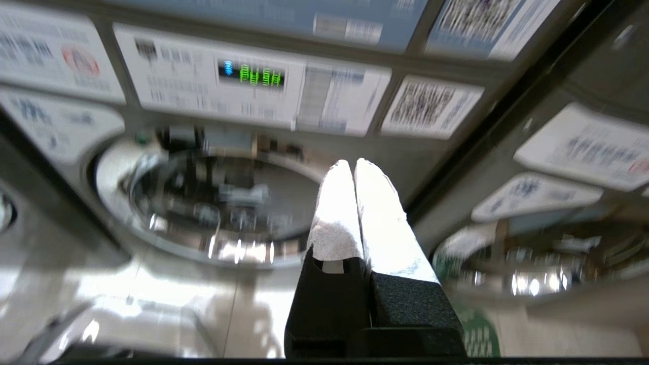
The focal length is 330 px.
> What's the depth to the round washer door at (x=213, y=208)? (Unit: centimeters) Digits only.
67.8
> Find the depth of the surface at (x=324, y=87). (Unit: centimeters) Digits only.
37.9
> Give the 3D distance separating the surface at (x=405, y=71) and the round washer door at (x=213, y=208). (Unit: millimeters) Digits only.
481
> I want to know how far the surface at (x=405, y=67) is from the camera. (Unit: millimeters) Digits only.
358
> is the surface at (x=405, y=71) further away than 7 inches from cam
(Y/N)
Y
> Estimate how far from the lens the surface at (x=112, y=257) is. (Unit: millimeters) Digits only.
1045
